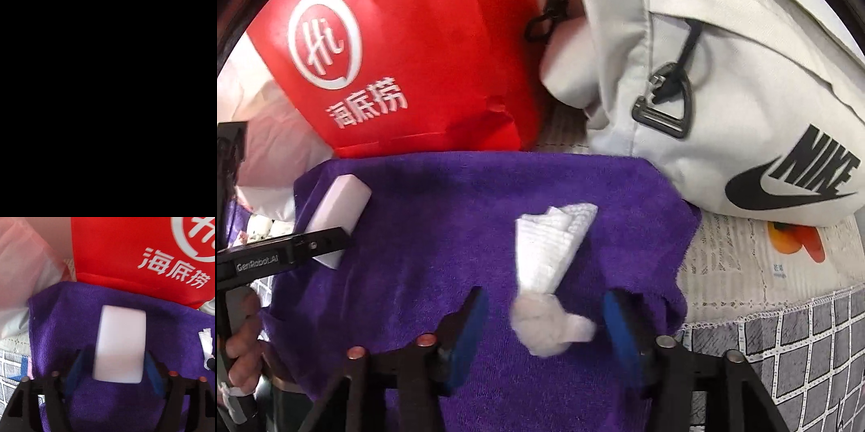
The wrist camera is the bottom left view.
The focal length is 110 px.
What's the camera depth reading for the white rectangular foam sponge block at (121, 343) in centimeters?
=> About 11.0 cm.
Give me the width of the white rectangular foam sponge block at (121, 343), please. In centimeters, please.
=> Approximately 5.2 cm.
